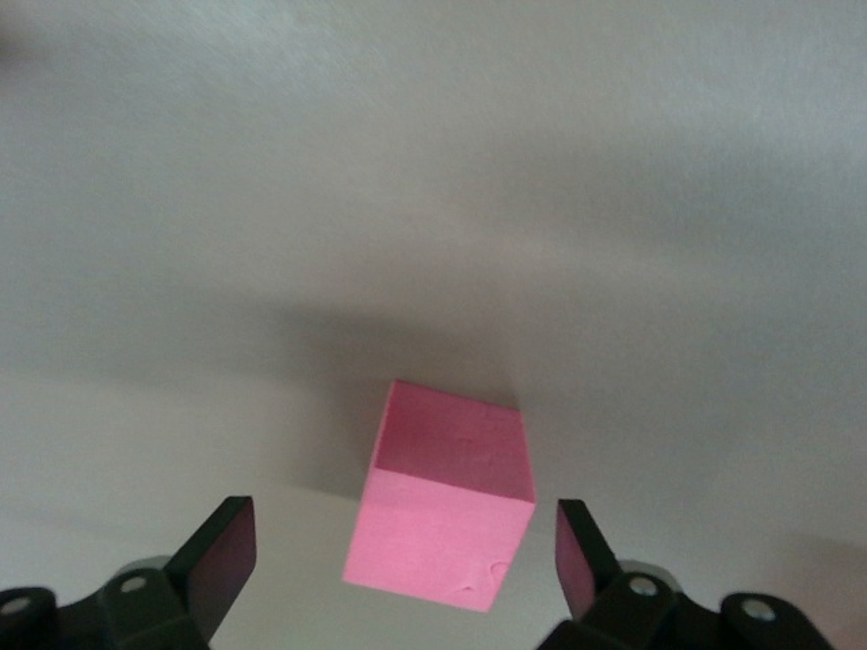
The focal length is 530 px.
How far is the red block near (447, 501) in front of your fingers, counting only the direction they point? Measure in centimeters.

2.0 centimeters

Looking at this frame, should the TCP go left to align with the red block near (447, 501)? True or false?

False

